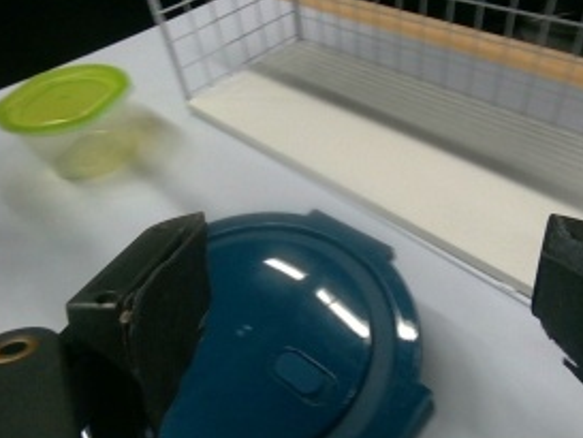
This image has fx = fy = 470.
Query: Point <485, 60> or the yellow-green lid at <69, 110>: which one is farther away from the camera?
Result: point <485, 60>
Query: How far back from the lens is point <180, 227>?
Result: approximately 8.7 cm
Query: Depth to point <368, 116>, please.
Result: approximately 39.6 cm
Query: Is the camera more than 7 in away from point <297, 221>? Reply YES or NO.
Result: YES
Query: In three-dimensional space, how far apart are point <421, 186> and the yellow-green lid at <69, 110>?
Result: approximately 28.0 cm
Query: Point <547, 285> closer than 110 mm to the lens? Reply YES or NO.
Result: YES
